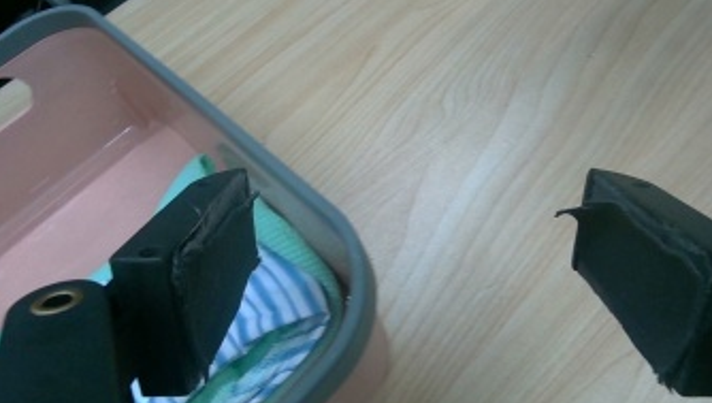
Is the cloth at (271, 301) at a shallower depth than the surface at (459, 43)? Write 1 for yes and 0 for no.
1
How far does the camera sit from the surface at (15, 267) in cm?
Somewhere near 28.9cm.
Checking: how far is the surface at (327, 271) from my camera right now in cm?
Its depth is about 20.6cm.
